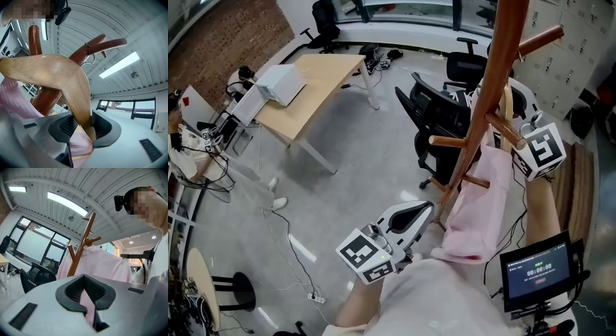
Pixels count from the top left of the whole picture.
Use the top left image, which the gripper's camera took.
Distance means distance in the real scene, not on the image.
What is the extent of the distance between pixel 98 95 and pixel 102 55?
10.124 feet

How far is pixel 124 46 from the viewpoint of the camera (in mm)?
689

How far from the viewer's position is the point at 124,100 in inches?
79.26

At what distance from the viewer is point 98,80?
2.348 metres

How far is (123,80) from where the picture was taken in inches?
62.26

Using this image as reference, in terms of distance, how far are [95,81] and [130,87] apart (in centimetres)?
162.7

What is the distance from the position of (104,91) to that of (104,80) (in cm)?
104.2

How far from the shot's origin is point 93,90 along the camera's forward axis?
12.326ft

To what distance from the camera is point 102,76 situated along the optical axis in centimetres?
150.7

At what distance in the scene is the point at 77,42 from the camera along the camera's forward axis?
4.204ft

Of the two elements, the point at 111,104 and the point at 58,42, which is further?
the point at 111,104

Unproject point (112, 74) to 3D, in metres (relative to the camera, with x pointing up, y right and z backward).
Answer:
(0.350, 1.039, -1.666)

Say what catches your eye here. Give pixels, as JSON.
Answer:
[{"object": "wooden hanger", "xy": [55, 71]}, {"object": "thin metal hook", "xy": [94, 59]}]

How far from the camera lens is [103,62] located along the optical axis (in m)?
1.296

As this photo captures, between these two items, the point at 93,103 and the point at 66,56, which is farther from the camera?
the point at 93,103

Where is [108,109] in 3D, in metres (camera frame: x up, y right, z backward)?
(-1.573, 1.518, -2.641)

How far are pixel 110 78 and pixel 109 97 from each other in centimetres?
162.7

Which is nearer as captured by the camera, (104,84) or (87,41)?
(87,41)
